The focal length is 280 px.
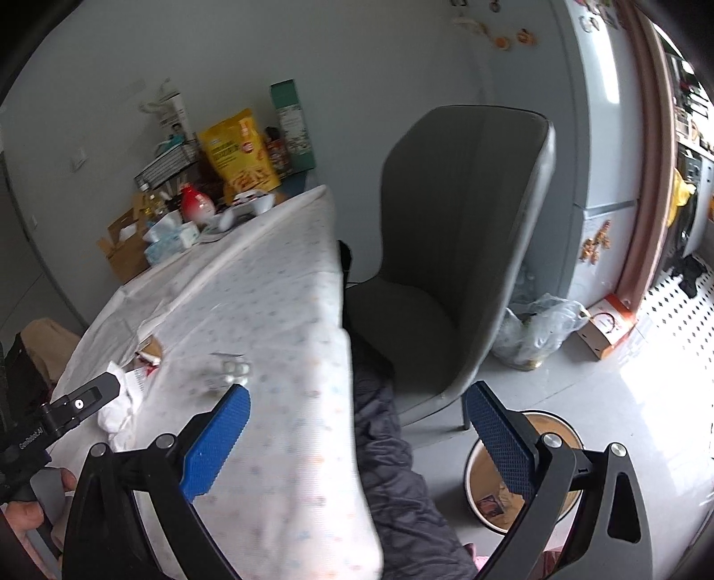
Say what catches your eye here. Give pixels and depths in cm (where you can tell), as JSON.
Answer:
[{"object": "table", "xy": [276, 312], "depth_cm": 29.6}, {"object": "white wrapper", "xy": [122, 402]}, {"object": "round waste bin", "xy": [496, 504], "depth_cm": 44.9}, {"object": "small carton", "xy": [607, 326]}, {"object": "grey chair", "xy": [451, 250], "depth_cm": 54.4}, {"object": "blister", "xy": [229, 373], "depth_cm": 24.2}]

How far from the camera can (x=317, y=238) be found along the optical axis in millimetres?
415

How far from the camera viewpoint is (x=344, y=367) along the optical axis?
247 mm

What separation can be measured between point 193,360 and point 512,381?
97.7 centimetres

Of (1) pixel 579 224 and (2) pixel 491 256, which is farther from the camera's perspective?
(1) pixel 579 224

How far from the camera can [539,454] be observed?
2.40 inches

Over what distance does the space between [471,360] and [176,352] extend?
0.433 metres

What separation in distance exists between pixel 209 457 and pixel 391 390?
0.398 m

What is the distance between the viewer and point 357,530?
13.8 centimetres

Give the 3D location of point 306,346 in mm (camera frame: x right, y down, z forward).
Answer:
(-46, 37, 248)

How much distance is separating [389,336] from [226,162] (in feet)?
2.290

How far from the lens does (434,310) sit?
632 millimetres

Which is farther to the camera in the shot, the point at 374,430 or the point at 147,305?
the point at 147,305

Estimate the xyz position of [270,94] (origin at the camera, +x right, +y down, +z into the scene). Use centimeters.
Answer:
(-31.0, -75.4, 72.7)

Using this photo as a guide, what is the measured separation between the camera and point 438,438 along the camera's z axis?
2.586ft

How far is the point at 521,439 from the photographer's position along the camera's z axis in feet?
0.217

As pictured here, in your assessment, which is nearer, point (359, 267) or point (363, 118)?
point (363, 118)

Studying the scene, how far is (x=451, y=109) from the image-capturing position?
44.9 centimetres
